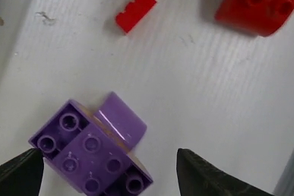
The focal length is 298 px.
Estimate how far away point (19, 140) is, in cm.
19.1
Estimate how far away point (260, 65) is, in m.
0.187
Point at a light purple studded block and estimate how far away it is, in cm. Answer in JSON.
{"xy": [95, 168], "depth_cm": 15.5}
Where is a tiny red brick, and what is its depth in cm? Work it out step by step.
Location: (133, 10)
Opposite edges: (127, 3), (142, 18)
Span in pixels = √((142 - 127)² + (18 - 3)²) = 21 px
Actual span ≈ 1.2 cm
Depth = focal length × actual span / span in pixels = 298 × 1.2 / 21 = 17.0 cm
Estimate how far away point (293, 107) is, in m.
0.194
